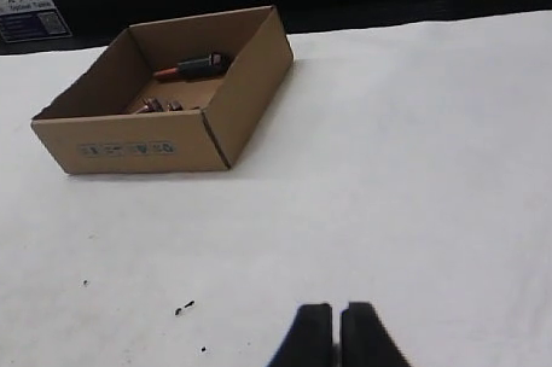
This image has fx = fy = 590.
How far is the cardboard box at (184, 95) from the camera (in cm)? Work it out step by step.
Real size: about 18.5 cm
Endpoints: (35, 116), (279, 83)
Apparent size = sqrt((279 - 35)^2 + (116 - 83)^2) = 246 px
Distance from the camera = focal length * real size / apparent size = 590 * 18.5 / 246 = 44.4 cm
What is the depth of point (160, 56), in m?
0.542
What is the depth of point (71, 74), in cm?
61.6
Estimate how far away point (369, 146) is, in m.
0.400
